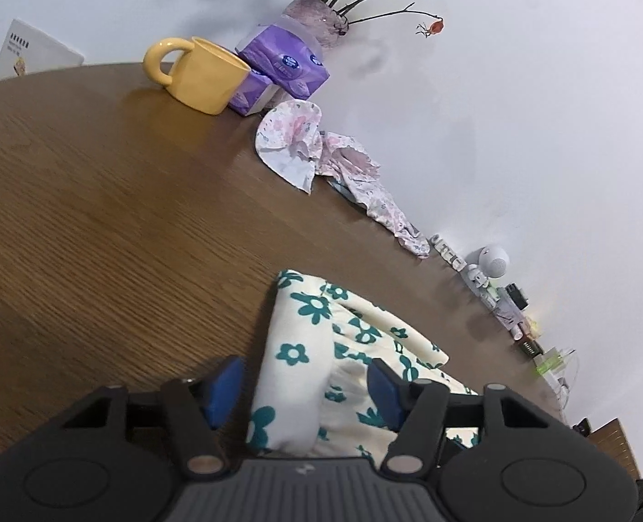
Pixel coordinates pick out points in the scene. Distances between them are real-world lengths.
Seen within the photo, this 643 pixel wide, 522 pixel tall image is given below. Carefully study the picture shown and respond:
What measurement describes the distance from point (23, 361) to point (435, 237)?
84.9cm

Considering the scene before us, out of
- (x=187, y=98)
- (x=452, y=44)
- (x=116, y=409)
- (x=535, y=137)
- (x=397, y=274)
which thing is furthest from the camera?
(x=535, y=137)

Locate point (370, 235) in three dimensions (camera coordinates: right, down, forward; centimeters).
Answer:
(7.1, -3.8, 49.2)

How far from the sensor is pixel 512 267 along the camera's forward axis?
862 millimetres

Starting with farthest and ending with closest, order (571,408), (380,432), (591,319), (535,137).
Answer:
(571,408) > (591,319) > (535,137) > (380,432)

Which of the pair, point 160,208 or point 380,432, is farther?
point 160,208

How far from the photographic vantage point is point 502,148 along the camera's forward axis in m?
0.71

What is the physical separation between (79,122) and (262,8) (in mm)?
585

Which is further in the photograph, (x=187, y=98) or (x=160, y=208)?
(x=187, y=98)

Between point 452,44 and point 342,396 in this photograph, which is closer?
point 342,396

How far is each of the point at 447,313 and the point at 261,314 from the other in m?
0.38

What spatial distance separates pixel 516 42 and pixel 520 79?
0.307 feet

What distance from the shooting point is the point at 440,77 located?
646 mm

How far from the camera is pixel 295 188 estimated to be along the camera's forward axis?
0.41 meters

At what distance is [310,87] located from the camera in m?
0.49

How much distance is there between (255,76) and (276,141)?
4.80 inches

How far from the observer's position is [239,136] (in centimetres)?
41.9

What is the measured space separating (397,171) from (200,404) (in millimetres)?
752

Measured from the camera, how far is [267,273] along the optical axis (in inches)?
9.87

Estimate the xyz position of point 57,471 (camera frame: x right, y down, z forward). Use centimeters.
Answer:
(-5.0, 3.9, 4.0)

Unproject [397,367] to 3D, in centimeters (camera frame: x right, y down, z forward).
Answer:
(4.7, 6.4, 19.8)

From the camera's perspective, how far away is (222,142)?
0.37 m

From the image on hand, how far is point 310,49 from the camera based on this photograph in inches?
18.86
